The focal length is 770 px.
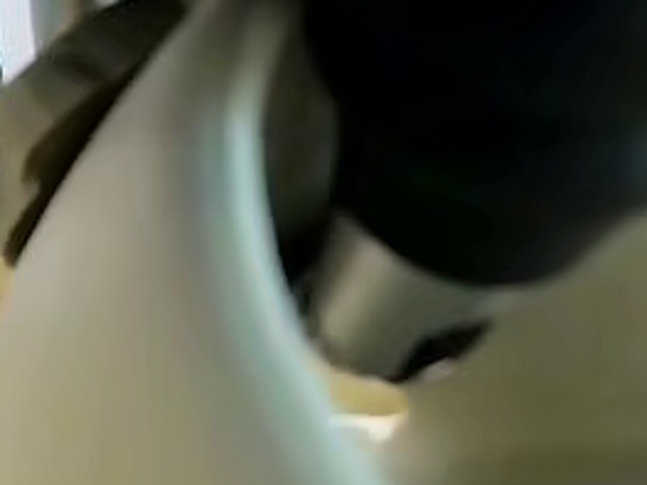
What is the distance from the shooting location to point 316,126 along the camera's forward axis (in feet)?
0.228

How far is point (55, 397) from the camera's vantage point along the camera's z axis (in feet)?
0.201

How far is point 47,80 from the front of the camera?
0.248ft

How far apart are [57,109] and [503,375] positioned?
0.116 m

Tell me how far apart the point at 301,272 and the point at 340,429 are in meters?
0.028

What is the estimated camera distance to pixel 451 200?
0.070 meters

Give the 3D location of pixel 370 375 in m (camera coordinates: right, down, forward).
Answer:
(0.005, 0.016, 0.095)

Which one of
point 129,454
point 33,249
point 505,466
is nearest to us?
point 129,454

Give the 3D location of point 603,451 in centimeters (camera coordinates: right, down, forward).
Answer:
(5.5, 4.2, 16.7)

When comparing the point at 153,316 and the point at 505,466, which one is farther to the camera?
the point at 505,466

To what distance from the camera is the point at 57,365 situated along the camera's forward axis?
0.063 metres

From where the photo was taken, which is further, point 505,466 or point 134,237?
point 505,466

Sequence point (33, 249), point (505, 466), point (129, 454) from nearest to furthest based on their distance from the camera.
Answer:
point (129, 454) < point (33, 249) < point (505, 466)

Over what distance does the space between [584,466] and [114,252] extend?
132 millimetres

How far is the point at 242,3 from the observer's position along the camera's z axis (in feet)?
0.211

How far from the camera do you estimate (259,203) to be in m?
0.065

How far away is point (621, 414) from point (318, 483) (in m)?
0.129

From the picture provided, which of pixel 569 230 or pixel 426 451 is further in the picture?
pixel 426 451

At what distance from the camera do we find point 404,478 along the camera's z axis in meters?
0.169

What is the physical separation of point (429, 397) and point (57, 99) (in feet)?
0.375

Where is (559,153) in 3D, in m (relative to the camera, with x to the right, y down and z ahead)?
(0.018, -0.007, 0.065)

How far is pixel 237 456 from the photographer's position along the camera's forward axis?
53 mm
